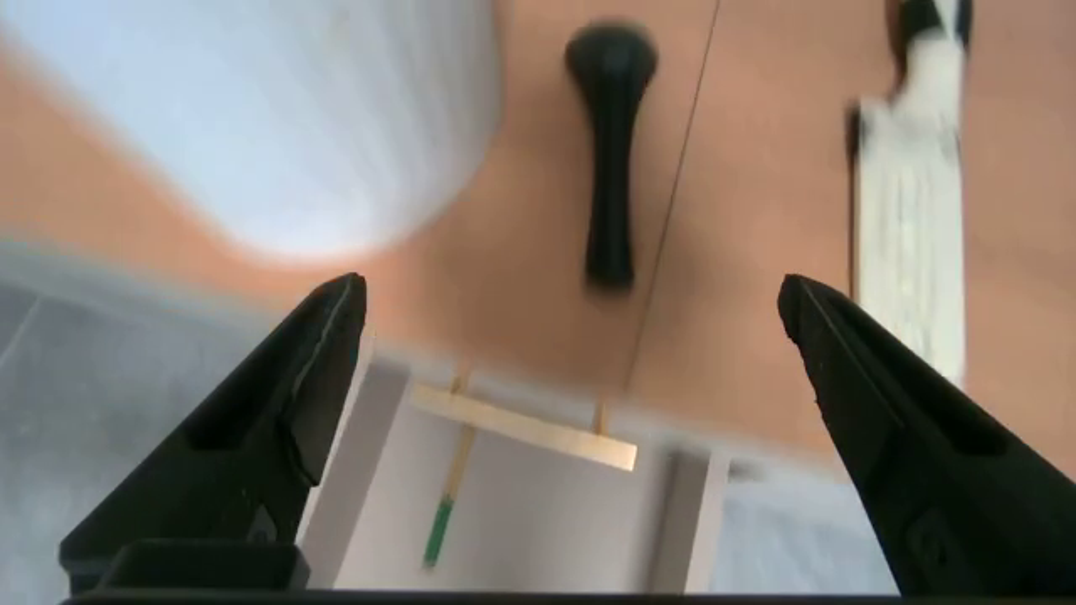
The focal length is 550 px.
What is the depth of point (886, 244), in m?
0.211
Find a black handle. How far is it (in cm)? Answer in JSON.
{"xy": [607, 152], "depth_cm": 22.7}
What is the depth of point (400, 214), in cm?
21.8
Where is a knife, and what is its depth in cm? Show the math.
Position in the image: (918, 219)
Endpoints: (849, 192), (960, 193)
Apparent size = sqrt((960 - 849)**2 + (193 - 192)**2) = 111 px
Physical size ~ 4.6 cm
Depth = focal length * physical size / apparent size = 550 * 4.6 / 111 = 22.8 cm
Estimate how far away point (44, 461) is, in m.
0.967
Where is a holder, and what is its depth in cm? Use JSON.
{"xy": [320, 116], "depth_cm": 17.2}
